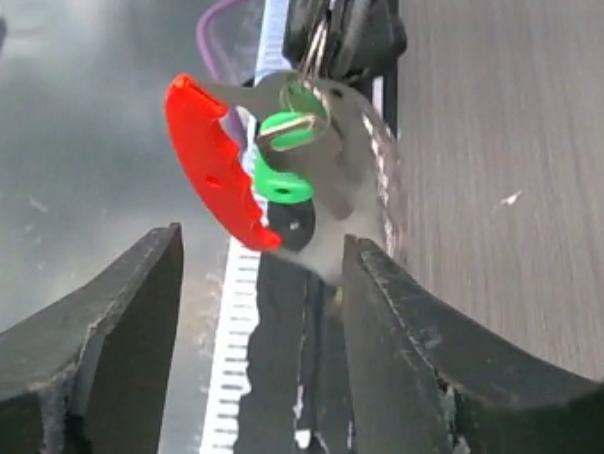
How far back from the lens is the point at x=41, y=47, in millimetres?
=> Close to 716 mm.
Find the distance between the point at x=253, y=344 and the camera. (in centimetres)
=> The depth is 55.9 cm.
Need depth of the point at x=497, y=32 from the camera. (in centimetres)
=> The depth is 71.1 cm.
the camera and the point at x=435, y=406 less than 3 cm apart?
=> no
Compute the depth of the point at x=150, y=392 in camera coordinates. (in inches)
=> It's about 4.7 in away.
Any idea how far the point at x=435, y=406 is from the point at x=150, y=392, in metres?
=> Estimated: 0.062 m.
